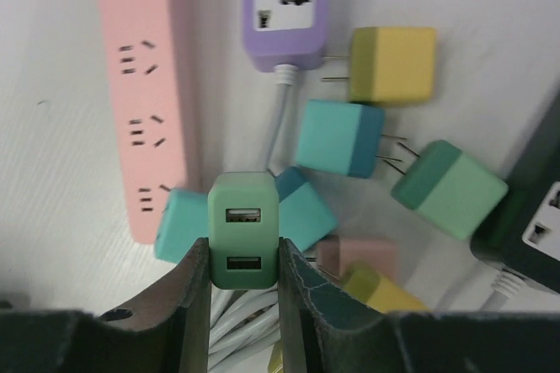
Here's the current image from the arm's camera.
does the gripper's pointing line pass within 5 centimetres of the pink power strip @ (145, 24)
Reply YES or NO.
NO.
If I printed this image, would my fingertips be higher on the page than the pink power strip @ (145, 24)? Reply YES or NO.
NO.
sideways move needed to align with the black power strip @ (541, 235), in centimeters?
right: 14.7
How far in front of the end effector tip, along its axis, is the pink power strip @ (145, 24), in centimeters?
12.7
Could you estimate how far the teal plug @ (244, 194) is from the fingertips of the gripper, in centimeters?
2.9
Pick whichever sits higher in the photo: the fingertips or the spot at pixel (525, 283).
The fingertips.
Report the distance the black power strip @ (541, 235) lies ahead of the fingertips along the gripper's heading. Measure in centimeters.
1.9
